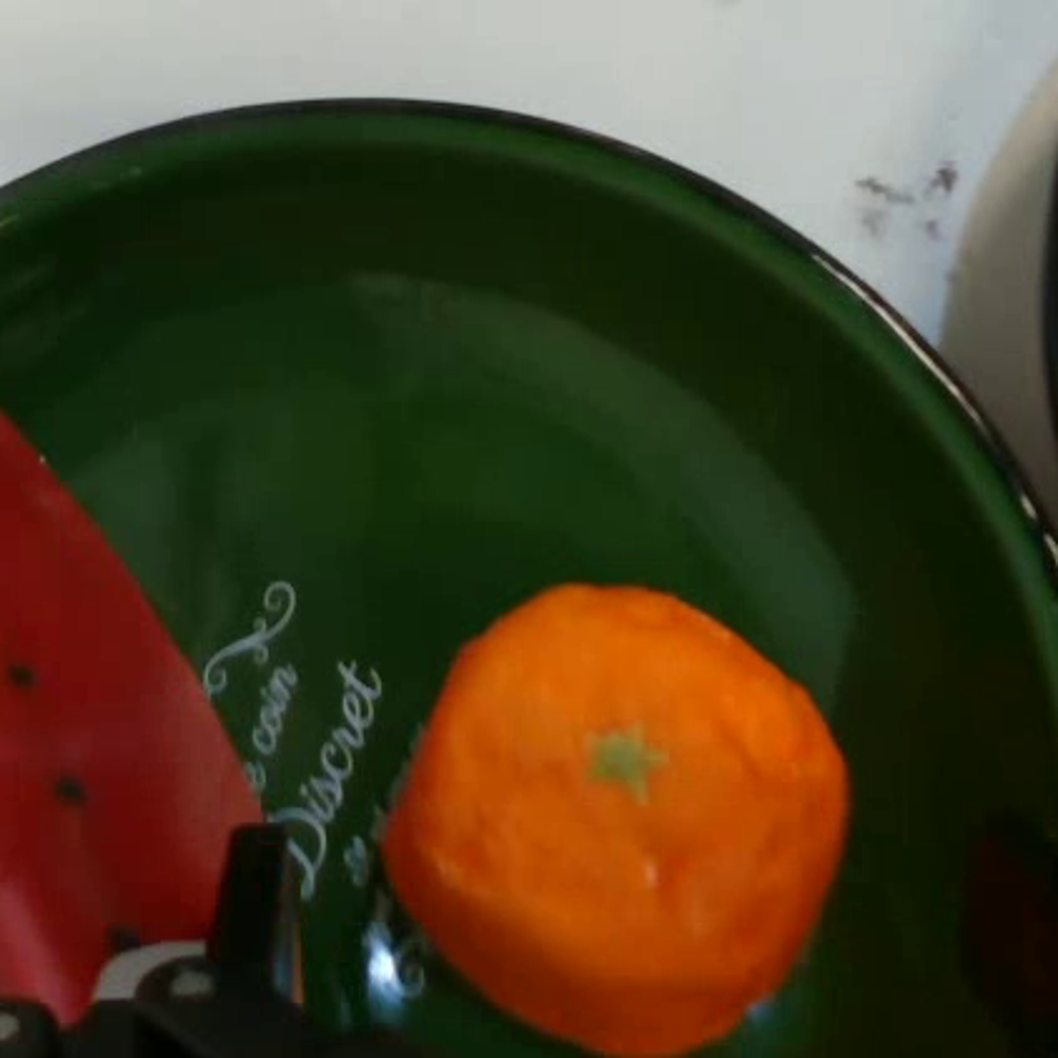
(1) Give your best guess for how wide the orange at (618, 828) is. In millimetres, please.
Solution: 55 mm
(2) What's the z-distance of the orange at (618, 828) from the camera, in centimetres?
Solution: 18.8 cm
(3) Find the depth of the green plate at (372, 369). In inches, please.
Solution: 10.3 in
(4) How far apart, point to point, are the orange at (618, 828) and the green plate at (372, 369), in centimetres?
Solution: 10.5 cm
